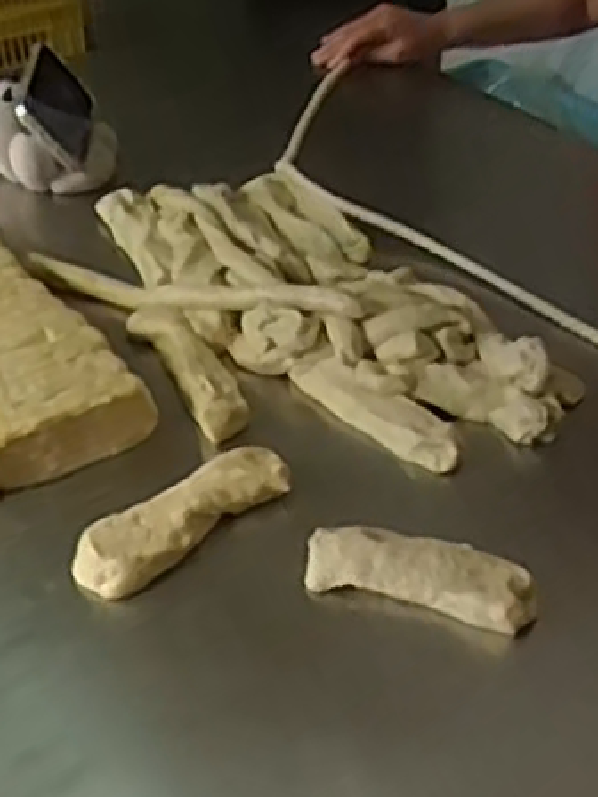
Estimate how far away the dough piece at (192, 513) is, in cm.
66.3
